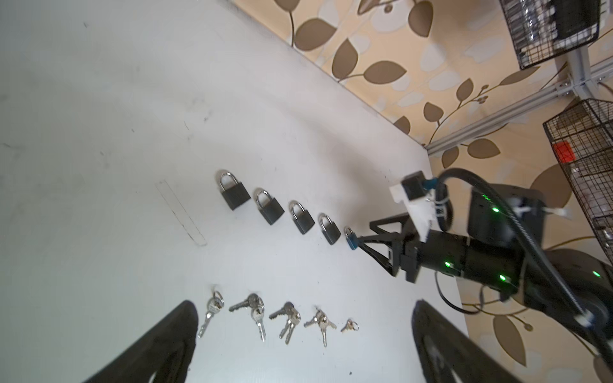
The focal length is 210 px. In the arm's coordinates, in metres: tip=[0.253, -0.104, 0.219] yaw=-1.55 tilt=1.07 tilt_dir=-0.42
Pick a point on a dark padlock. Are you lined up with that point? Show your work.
Dark padlock: at (303, 220)
Where the gripper would land if lowered straight down: (190, 307)
Error right in the picture ≈ 0.148 m
Error up in the picture ≈ 0.122 m
Picture right, in the arm's axes = (cos(yaw), sin(yaw)) = (cos(-1.55), sin(-1.55)) = (0.021, -1.000)
Picture up, in the arm's axes = (-sin(yaw), cos(yaw)) = (1.000, 0.021)
Move = error right * picture right + error up * picture up = 0.148 * (0.021, -1.000) + 0.122 * (1.000, 0.021) = (0.125, -0.145) m
Goal = tip + move = (0.253, -0.104) + (0.125, -0.145) = (0.378, -0.249) m
Length of the move = sqrt(0.125^2 + (-0.145)^2) = 0.191 m
Lined up (within 0.02 m)? 0.191 >= 0.02, so no
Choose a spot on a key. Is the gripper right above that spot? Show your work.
Key: at (215, 304)
Where the gripper would land if lowered straight down: (190, 307)
Error right in the picture ≈ 0.027 m
Error up in the picture ≈ 0.002 m
Picture right, in the arm's axes = (cos(yaw), sin(yaw)) = (cos(-1.55), sin(-1.55)) = (0.021, -1.000)
Picture up, in the arm's axes = (-sin(yaw), cos(yaw)) = (1.000, 0.021)
Move = error right * picture right + error up * picture up = 0.027 * (0.021, -1.000) + 0.002 * (1.000, 0.021) = (0.003, -0.027) m
Goal = tip + move = (0.253, -0.104) + (0.003, -0.027) = (0.256, -0.131) m
Length of the move = sqrt(0.003^2 + (-0.027)^2) = 0.027 m
Lined up (within 0.02 m)? 0.027 >= 0.02, so no
